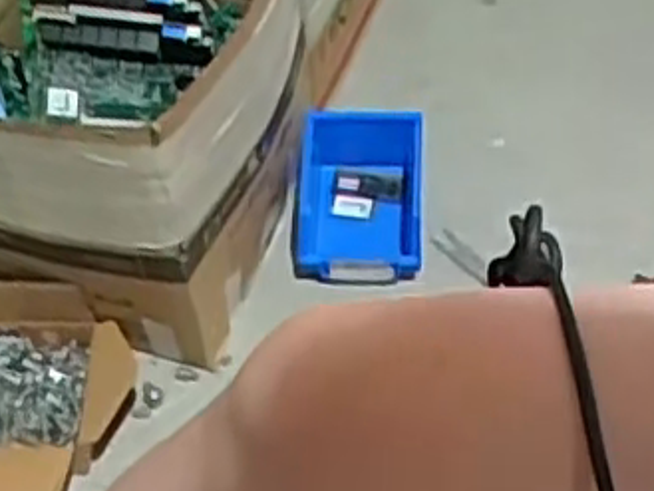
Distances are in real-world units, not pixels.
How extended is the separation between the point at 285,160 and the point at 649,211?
342mm

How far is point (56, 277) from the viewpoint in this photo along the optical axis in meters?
0.868

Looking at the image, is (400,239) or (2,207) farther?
(400,239)

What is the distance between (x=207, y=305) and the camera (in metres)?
0.905

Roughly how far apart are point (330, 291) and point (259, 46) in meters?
0.243

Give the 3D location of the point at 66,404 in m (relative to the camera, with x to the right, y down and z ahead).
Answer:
(-0.203, 0.124, 0.913)

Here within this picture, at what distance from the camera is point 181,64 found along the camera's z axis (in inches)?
33.90

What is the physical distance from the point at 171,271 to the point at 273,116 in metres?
0.165

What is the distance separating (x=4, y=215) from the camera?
2.664ft

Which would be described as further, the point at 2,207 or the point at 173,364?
the point at 173,364

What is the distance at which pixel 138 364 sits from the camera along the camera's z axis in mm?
934

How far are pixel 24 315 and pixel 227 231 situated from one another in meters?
0.179

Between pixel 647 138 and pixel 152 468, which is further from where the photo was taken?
pixel 647 138

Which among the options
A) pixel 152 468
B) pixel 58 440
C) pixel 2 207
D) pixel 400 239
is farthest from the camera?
pixel 400 239

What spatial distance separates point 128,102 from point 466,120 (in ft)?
1.158

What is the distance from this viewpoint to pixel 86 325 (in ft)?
3.014

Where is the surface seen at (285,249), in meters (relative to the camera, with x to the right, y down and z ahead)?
(-0.035, 0.003, 0.989)

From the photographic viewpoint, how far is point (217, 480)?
440 mm

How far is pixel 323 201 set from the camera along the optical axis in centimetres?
105.0

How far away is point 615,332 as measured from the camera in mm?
414

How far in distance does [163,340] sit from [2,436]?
142 millimetres

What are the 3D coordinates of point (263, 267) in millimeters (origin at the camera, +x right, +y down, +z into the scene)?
(-54, 18, 985)

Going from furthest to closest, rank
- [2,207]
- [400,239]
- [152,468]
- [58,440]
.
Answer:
[400,239], [58,440], [2,207], [152,468]
